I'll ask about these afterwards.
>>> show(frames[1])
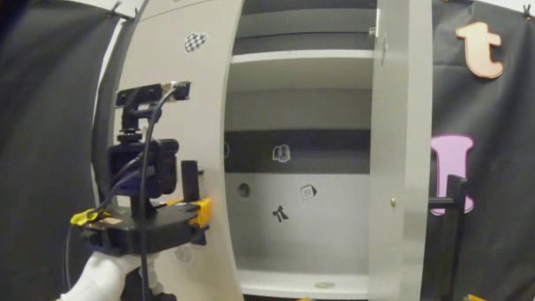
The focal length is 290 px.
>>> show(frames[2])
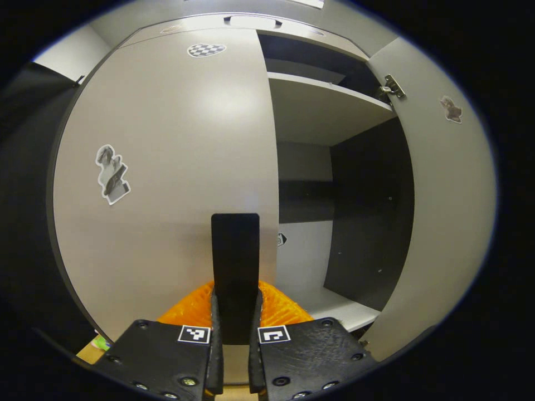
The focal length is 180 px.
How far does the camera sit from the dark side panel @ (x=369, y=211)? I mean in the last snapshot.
329mm
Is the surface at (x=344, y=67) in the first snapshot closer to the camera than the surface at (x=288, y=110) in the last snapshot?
no
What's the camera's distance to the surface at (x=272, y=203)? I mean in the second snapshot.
156mm
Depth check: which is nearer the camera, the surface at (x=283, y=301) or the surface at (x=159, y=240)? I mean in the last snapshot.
the surface at (x=283, y=301)
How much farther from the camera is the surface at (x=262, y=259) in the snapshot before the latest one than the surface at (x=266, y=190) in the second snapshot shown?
589mm
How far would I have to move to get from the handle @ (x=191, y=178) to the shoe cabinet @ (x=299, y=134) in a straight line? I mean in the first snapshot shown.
399mm
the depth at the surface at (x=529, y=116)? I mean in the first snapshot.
713mm
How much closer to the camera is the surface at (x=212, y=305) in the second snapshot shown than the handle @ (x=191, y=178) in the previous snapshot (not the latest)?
337mm
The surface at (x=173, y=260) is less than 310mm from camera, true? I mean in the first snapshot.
no
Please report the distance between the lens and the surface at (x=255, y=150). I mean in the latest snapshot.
153mm
